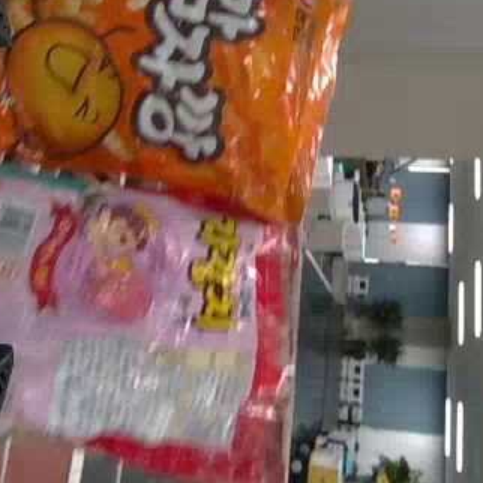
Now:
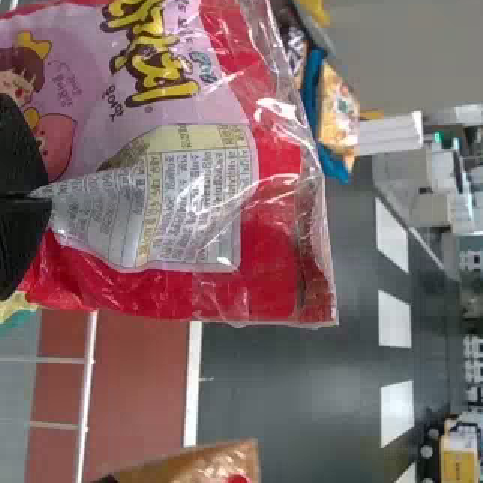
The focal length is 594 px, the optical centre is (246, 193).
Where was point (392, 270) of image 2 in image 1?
hidden
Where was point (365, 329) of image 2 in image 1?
hidden
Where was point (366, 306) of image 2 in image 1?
hidden
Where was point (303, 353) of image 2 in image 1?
hidden
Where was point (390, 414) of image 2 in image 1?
hidden
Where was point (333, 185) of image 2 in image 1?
hidden
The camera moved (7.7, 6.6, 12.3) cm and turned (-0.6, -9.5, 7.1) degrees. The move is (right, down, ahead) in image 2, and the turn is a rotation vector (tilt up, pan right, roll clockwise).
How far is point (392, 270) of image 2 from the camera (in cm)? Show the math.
Same point in image 1: hidden, so can't triangulate
Estimated depth ~ 642.7 cm
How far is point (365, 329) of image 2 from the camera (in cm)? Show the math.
Same point in image 1: hidden, so can't triangulate
Estimated depth ~ 513.4 cm
